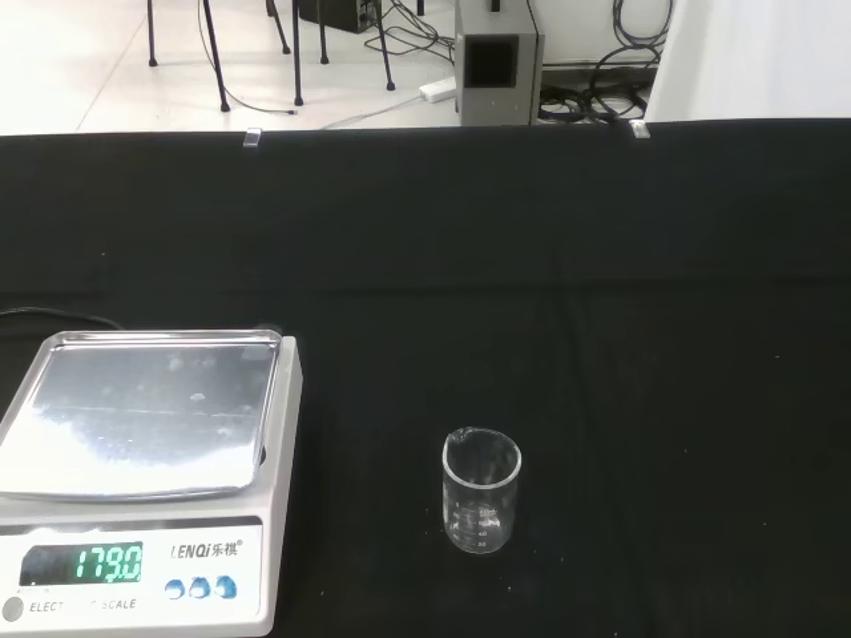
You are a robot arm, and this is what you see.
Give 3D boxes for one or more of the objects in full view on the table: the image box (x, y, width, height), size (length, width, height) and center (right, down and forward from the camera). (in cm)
1. glass beaker: [443, 428, 78, 126], [5.5, 5.2, 7.3], [3.7, 12.1, 56.5] cm

